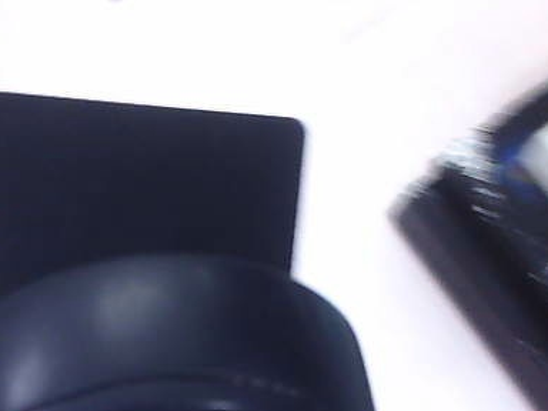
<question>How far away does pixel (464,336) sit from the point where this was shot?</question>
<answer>About 10.5 inches from the camera.</answer>
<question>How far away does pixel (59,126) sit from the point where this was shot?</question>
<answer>About 12.0 inches from the camera.</answer>
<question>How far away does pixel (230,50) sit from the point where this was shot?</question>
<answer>About 12.5 inches from the camera.</answer>
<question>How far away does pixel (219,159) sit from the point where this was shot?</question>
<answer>About 11.7 inches from the camera.</answer>
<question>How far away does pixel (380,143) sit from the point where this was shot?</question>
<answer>About 11.8 inches from the camera.</answer>
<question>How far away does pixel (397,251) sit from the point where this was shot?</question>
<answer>About 11.0 inches from the camera.</answer>
